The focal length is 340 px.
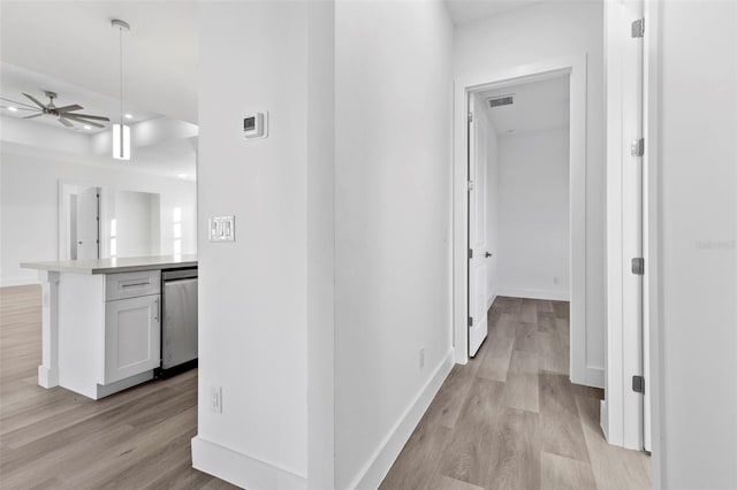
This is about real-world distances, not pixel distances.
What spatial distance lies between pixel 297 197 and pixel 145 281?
6.21ft

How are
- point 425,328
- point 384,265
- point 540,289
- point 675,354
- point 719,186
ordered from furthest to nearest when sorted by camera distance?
point 540,289 → point 425,328 → point 384,265 → point 675,354 → point 719,186

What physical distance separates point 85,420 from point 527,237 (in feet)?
19.8

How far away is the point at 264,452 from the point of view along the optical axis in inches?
57.6

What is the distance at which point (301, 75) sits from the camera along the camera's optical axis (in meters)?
1.35

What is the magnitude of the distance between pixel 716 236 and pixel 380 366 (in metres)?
1.31

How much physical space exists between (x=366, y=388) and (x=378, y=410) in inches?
7.1

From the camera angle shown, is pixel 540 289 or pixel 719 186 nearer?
pixel 719 186

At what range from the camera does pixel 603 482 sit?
59.0 inches

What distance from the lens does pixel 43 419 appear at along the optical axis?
6.81 ft

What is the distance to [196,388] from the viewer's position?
8.26 ft

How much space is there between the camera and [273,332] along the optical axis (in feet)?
4.70

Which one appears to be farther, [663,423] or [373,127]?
[373,127]

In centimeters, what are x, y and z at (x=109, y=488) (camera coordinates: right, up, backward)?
(-113, -107, -149)

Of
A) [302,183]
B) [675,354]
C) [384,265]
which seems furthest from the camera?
[384,265]

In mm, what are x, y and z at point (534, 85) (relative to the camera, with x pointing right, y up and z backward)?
(1945, 1865, -3969)

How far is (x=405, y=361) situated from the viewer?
1.85 metres

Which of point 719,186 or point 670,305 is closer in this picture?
point 719,186

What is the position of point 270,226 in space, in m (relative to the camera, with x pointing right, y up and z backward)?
(-0.42, 0.08, -1.44)

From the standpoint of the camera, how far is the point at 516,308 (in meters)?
5.06

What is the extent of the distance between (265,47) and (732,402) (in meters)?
1.70

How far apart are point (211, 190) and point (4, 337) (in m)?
3.94

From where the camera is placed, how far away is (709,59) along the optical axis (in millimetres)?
442
